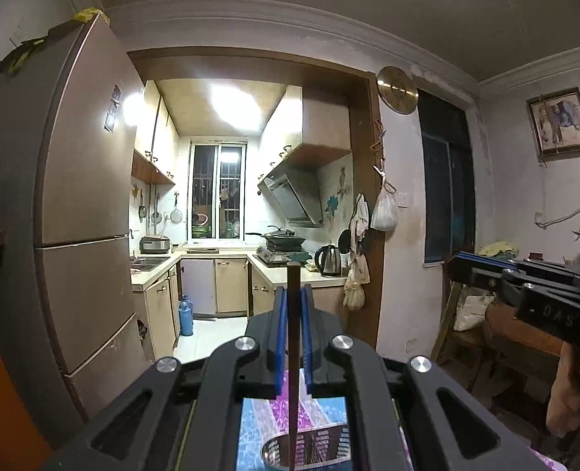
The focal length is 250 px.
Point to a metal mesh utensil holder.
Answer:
(317,433)

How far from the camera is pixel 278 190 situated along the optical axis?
259.2 cm

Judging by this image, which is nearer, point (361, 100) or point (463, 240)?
point (361, 100)

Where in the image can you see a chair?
(453,311)

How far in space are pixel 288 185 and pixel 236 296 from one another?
4.774ft

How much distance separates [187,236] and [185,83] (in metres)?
1.990

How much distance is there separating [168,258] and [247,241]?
122.8 centimetres

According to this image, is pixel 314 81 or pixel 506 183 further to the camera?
pixel 506 183

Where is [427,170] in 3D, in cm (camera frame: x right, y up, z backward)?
(97.0, 45.9, -155.0)

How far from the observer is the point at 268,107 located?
7.753 ft

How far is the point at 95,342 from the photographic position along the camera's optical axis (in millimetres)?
566

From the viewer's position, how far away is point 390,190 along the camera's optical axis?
52.24 inches

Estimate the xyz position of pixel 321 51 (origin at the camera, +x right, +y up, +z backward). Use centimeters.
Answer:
(18.6, 111.7, -123.2)

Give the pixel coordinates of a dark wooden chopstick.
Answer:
[292, 372]

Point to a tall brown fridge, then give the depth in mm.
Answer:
[84,207], 566 mm

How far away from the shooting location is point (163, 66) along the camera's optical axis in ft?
3.604

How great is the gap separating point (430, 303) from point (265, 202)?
7.952 feet

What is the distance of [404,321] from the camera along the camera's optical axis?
146.2cm

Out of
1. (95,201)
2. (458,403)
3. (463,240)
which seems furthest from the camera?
(463,240)

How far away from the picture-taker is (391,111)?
4.518 ft

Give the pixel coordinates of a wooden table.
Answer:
[518, 335]

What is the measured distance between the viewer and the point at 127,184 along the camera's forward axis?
88.5 centimetres
